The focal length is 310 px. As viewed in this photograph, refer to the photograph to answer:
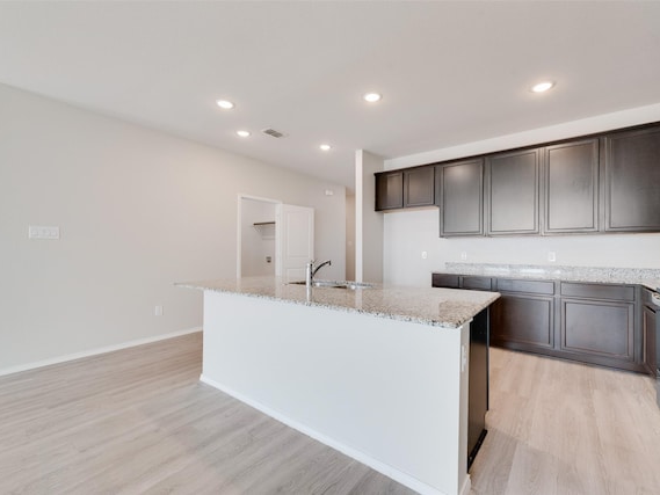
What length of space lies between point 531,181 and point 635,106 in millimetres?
1077

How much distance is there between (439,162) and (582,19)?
225cm

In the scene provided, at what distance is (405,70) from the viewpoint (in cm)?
240

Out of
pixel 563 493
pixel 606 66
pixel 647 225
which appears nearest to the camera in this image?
pixel 563 493

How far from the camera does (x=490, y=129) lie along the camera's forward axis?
350cm

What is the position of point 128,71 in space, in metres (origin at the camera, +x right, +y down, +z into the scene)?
(-1.63, -1.44, 2.59)

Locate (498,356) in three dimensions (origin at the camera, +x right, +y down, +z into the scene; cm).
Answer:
(183, 118, 322)

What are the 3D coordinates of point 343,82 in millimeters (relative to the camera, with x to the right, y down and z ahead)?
(129, -1410, 2626)

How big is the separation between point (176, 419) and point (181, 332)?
7.22 ft

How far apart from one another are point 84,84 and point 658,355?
16.6 ft

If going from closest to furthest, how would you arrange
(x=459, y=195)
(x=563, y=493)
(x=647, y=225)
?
(x=563, y=493), (x=647, y=225), (x=459, y=195)

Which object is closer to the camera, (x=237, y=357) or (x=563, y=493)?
(x=563, y=493)

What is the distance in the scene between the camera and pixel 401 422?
5.06ft

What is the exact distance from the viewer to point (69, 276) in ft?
10.8

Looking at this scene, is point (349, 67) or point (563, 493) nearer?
point (563, 493)

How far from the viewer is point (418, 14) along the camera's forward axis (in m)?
1.83

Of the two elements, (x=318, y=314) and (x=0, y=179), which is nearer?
(x=318, y=314)

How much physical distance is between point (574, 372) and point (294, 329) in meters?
2.71

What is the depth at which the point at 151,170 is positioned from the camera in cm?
389

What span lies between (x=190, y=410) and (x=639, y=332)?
3.85m

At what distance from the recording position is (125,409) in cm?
229

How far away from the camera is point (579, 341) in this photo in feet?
9.64

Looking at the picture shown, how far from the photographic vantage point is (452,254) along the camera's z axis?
4.18 meters
